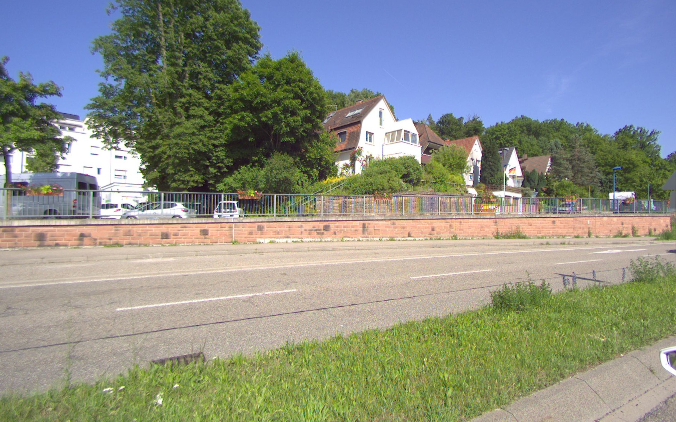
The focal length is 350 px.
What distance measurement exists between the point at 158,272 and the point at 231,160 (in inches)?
1102

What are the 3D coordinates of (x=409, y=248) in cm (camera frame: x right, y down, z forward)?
(274, 135, 1383)

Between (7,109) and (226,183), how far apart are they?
52.1 feet

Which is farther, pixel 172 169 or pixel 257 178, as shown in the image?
pixel 172 169

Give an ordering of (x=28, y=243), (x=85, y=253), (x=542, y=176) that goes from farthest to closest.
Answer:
(x=542, y=176), (x=28, y=243), (x=85, y=253)

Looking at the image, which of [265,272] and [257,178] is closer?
[265,272]

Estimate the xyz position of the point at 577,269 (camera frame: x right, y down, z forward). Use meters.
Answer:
(6.53, 1.47, 9.54)

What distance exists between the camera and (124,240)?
12941mm

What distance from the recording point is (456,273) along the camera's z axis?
28.3 feet

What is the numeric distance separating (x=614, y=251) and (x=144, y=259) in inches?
685

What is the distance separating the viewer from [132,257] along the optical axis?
10.4 m

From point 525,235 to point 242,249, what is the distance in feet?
54.8

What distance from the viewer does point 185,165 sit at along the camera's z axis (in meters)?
26.1

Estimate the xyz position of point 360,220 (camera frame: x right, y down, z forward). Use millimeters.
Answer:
(1001, 332, 17404)

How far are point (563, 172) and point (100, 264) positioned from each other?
258ft

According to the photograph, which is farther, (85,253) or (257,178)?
(257,178)

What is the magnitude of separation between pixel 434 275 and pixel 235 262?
5386 millimetres

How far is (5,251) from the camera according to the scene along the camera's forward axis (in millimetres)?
10400

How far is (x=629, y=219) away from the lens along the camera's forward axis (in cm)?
2626

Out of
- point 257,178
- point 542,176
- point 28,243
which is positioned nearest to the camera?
point 28,243

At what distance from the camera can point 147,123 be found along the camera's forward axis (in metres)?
28.7

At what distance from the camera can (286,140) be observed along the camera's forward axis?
31.8 m

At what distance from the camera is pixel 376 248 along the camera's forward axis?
13.9 metres
